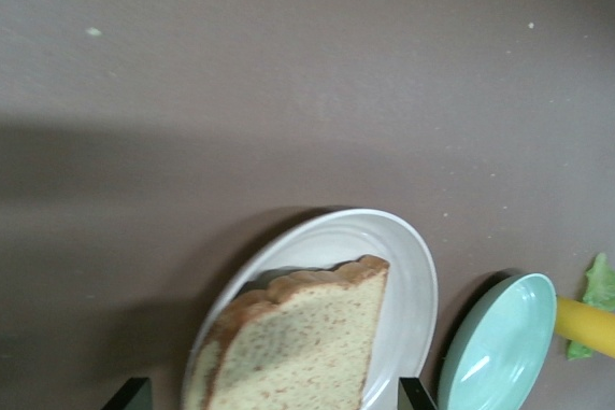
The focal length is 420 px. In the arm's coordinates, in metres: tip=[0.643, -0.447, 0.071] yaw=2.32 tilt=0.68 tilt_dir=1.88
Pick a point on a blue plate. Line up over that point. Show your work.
Blue plate: at (500, 344)
Spot straight below the gripper: (236, 345)
Gap right in the picture: about 0.332 m
Gap up in the picture: about -0.172 m
Picture right, in the arm's axes = (cos(yaw), sin(yaw)) = (cos(2.32), sin(2.32)) = (-0.681, 0.732)
Picture up, in the arm's axes = (-sin(yaw), cos(yaw)) = (-0.732, -0.681)
Move = gap right * picture right + gap up * picture up = 0.332 * (-0.681, 0.732) + (-0.172) * (-0.732, -0.681) = (-0.100, 0.360) m
Goal = tip + move = (0.643, -0.447) + (-0.100, 0.360) = (0.543, -0.087) m
Distance to move = sqrt((-0.100)^2 + 0.360^2) = 0.374 m
Lined up already (within 0.02 m)? 0.374 >= 0.02, so no
